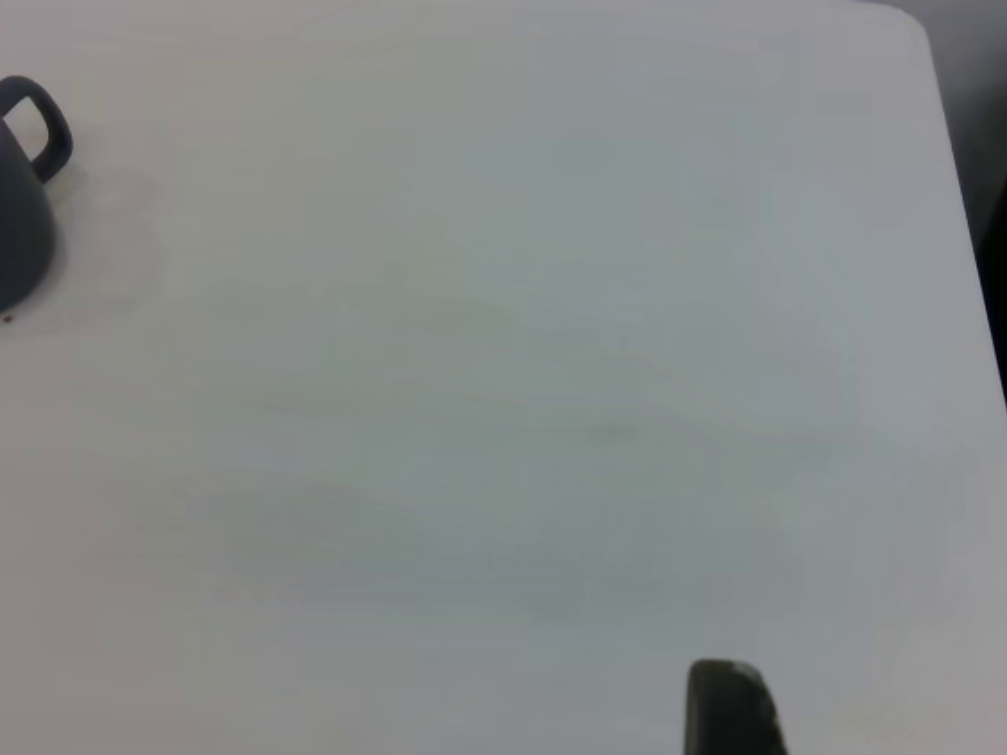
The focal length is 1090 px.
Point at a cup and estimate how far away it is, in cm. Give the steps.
Position in the image: (6, 233)
Edge pixels: (15, 77), (15, 303)
Size in the image = 303 − 77 = 226 px
Physical size ≈ 10.9 cm
Distance from the camera = focal length × physical size ÷ size in the image = 1090 × 10.9 ÷ 226 = 52.6 cm
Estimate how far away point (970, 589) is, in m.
0.51
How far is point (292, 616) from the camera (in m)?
0.48
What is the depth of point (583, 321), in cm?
57.2
